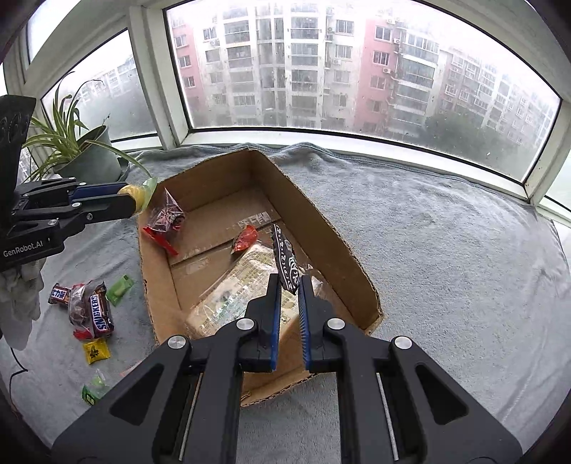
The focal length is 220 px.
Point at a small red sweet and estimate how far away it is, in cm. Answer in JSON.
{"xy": [246, 237], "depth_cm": 22.3}
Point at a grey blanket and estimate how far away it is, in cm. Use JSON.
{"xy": [446, 250], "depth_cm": 23.8}
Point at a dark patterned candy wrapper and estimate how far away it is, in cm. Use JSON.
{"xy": [286, 262], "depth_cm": 13.8}
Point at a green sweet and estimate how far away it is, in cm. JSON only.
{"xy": [120, 289], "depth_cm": 21.1}
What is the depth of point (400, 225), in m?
0.268
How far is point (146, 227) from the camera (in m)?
0.204
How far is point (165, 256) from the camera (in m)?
0.237
